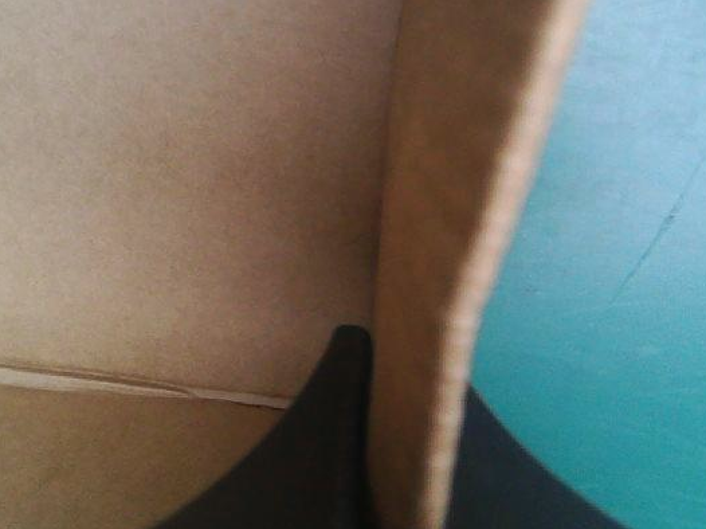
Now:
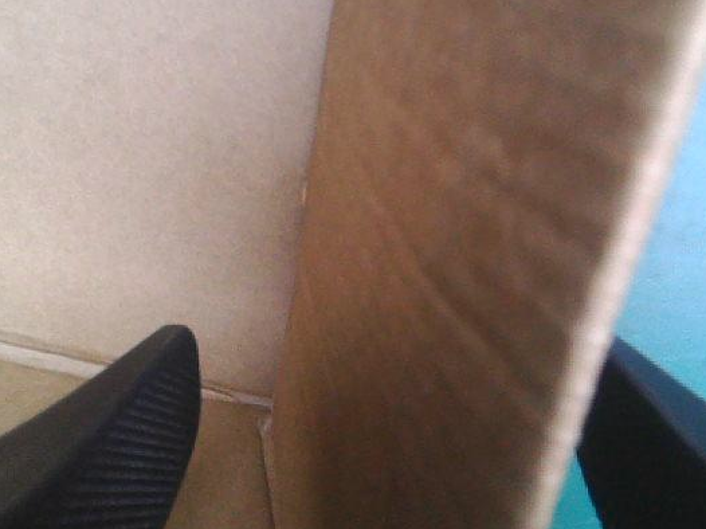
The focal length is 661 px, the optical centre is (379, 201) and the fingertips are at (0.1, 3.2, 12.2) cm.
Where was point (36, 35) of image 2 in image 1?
out of view
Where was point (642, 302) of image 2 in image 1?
[543, 260]
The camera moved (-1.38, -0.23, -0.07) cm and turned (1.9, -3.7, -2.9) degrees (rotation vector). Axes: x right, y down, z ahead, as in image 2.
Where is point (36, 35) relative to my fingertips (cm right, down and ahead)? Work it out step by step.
In image 1: out of view, so can't triangulate
Depth ≈ 14.8 cm
Right of the camera = (x − centre x) × depth / focal length = (36 − 379) × 14.8 / 661 = -7.7 cm
Down from the camera = (y − centre y) × depth / focal length = (35 − 201) × 14.8 / 661 = -3.7 cm
Offset = (right, down, depth) − fingertips = (-7.7, -3.7, 14.8) − (0.1, 3.2, 12.2) = (-7.8, -6.9, 2.6) cm
Between the fingers? no
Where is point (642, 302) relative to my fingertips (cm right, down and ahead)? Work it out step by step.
In image 1: (543, 260)
Lens distortion: small
With the camera's turn undone = (543, 260) rotated by (-1.9, 3.7, 2.9) degrees = (586, 293)
Disparity in x = 586 − 642 = -56 px
Pixels from centre = 586 − 379 = 207 px
Depth = (focal length × move right − pixels from centre × move ahead) / disparity = (661 × (-1.38) − 207 × (-0.07)) / (-56) = (-912.18 − (-14.49)) / (-56) = -897.69 / (-56) = 16.0 cm
Right of the camera = (x − centre x) × depth / focal length = (642 − 379) × 16.0 / 661 = 6.4 cm
Down from the camera = (y − centre y) × depth / focal length = (302 − 201) × 16.0 / 661 = 2.4 cm
Offset = (right, down, depth) − fingertips = (6.4, 2.4, 16.0) − (0.1, 3.2, 12.2) = (6.3, -0.8, 3.8) cm
Between the fingers? no
